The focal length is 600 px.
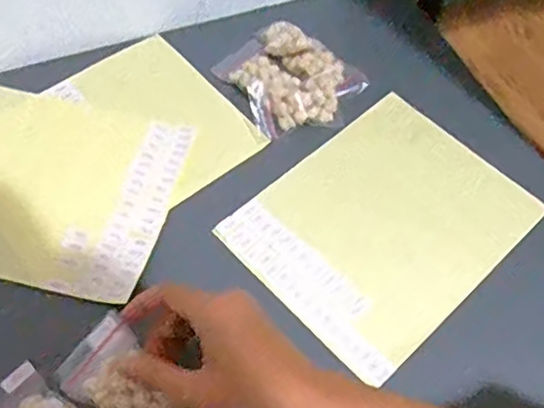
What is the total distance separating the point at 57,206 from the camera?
1.522 ft

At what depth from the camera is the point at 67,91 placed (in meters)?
0.524

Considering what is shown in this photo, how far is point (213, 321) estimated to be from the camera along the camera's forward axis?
1.099 feet

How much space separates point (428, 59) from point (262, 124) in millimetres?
188

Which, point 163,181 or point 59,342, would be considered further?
point 163,181

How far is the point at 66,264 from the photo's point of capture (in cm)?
43.7

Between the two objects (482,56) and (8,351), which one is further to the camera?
(482,56)

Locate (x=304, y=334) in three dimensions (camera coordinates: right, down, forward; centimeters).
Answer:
(2.2, 9.0, 41.5)

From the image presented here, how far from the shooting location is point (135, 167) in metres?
0.486

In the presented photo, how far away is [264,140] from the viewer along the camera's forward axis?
50.1 centimetres

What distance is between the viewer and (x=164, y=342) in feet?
1.142

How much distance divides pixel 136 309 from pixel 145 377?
0.130ft

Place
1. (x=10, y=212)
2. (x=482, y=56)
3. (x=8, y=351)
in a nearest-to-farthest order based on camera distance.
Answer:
(x=8, y=351) → (x=10, y=212) → (x=482, y=56)

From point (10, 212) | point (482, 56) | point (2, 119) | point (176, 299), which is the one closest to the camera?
point (176, 299)

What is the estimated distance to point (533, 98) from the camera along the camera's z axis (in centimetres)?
59.3

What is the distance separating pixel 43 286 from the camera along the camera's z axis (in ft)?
1.397

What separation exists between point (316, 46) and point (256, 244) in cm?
19.3

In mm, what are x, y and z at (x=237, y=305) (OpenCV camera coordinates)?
(-20, 57, 338)

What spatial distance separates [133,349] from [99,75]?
0.907 ft

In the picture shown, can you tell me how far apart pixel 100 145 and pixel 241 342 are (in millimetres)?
242

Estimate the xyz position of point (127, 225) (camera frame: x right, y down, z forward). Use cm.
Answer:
(-10.8, 1.6, 45.6)

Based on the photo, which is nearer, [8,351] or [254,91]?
[8,351]

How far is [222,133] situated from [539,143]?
0.297m
